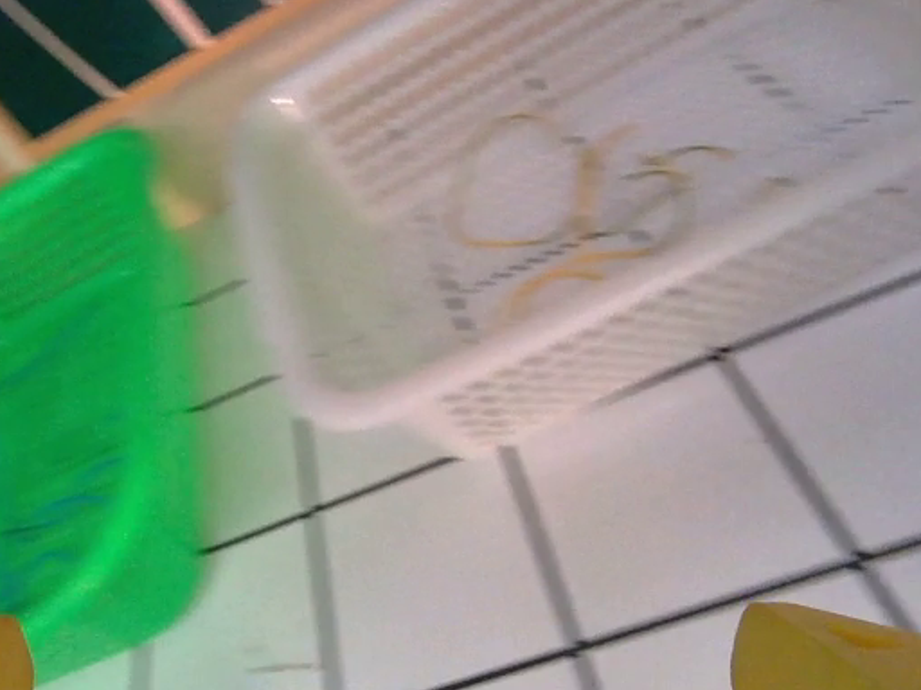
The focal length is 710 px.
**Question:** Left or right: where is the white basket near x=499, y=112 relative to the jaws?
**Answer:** right

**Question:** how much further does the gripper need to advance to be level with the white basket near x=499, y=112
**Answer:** roughly 39 cm

